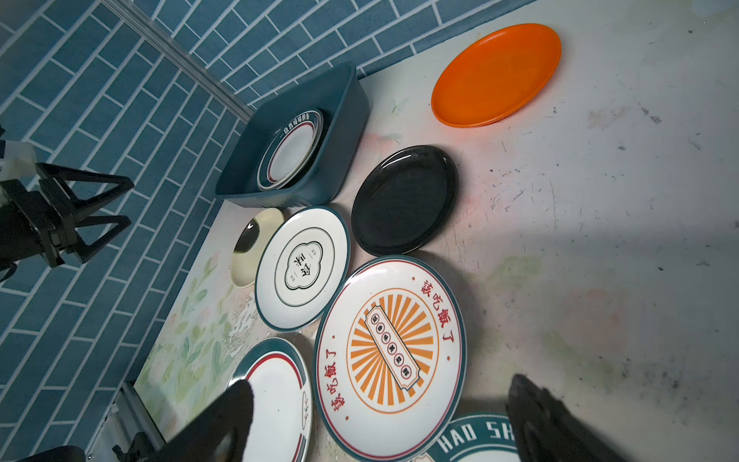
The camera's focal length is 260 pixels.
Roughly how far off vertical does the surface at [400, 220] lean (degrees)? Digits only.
84
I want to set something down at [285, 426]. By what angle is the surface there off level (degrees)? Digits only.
4
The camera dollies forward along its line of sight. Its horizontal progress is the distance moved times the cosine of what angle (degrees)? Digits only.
44
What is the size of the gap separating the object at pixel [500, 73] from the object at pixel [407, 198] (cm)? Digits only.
3
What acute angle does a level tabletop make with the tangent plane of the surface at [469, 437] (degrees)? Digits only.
17
